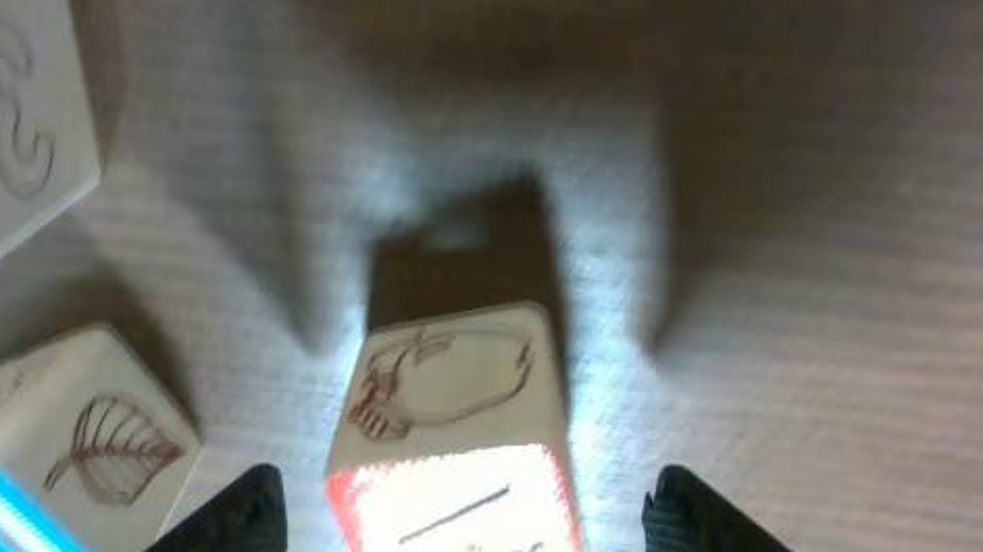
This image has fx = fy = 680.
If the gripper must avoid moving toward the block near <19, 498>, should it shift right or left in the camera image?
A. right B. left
A
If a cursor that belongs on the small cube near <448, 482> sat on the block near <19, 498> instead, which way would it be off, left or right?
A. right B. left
B
